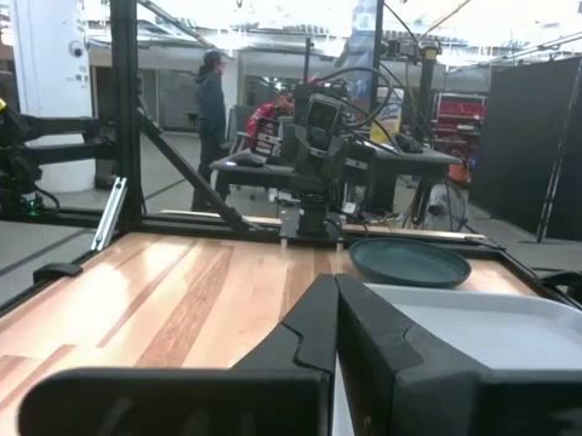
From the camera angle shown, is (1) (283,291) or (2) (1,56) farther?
(2) (1,56)

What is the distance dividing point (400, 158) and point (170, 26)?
153.80 inches

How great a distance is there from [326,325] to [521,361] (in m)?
0.461

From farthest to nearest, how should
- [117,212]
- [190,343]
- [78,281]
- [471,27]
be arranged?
[471,27] > [117,212] > [78,281] > [190,343]

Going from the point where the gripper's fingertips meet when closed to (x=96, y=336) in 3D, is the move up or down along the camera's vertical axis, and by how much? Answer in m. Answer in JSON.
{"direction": "down", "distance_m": 0.112}

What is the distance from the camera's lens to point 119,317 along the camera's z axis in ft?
1.562

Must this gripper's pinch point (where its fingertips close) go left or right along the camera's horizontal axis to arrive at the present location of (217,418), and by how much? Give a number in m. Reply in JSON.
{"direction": "left", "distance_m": 0.019}

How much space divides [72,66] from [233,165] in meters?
2.733

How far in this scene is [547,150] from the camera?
10.195 feet

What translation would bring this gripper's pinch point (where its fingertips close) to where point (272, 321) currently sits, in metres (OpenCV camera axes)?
(-0.036, 0.110, 0.381)

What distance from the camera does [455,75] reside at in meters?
3.971

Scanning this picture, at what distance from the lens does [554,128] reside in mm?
3049

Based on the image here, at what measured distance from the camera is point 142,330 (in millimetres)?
453

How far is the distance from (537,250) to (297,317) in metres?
3.594

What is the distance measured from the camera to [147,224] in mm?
799

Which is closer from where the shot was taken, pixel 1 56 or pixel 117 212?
pixel 117 212

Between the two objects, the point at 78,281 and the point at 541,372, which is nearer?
the point at 541,372

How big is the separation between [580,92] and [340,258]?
3.160 m

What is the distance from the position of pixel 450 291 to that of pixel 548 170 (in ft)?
10.395

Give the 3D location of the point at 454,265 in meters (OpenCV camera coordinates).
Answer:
(0.274, 0.080, 0.656)

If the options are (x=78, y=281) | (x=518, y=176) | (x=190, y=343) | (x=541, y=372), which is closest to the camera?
(x=541, y=372)

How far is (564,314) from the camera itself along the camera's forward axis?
1.711ft

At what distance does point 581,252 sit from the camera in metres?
3.085

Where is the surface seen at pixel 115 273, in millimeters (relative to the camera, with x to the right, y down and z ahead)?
(-265, 84, 597)

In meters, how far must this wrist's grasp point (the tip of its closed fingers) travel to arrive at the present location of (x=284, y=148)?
0.498

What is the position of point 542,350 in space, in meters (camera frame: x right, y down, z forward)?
(0.297, 0.157, 0.456)

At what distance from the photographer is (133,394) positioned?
35 mm
